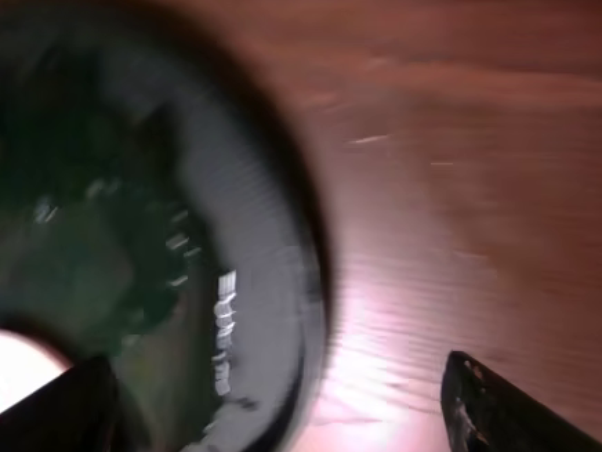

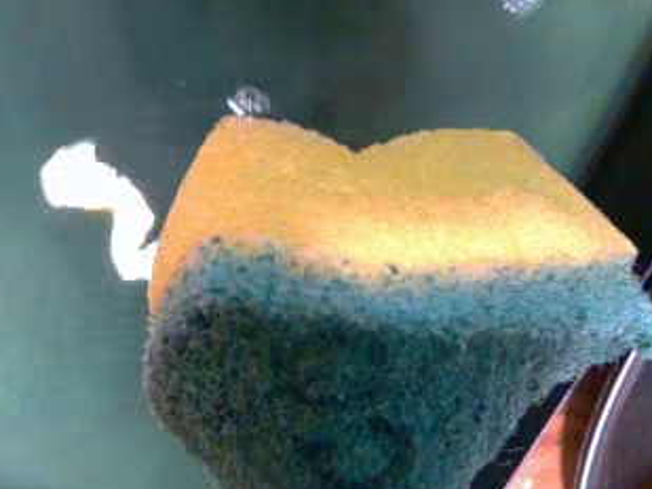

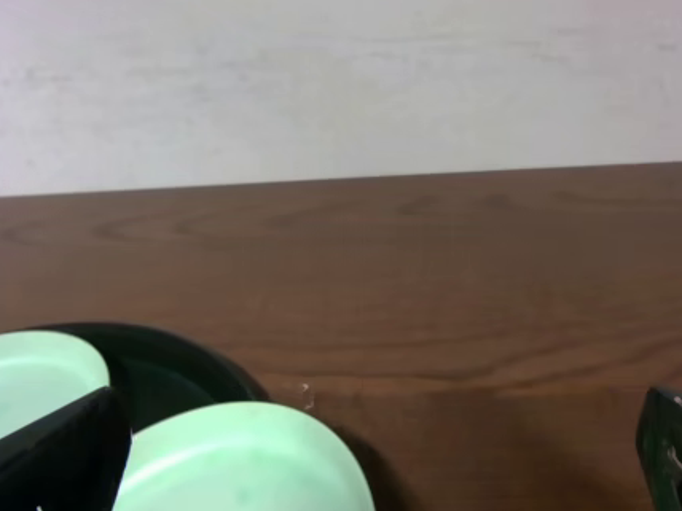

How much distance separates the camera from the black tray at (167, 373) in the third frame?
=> 35.7 centimetres
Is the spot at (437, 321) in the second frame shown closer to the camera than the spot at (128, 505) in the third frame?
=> Yes
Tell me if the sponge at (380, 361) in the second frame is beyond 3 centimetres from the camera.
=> Yes
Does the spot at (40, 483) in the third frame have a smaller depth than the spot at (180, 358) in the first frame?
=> Yes
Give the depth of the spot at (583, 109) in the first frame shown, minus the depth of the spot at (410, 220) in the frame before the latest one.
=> 13.1 centimetres
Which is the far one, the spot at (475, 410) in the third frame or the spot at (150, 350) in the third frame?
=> The spot at (150, 350) in the third frame
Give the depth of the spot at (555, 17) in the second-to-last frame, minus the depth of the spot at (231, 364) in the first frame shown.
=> -11.3 centimetres
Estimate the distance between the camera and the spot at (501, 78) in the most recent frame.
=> 52.6 centimetres
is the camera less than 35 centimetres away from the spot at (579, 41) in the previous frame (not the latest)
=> Yes
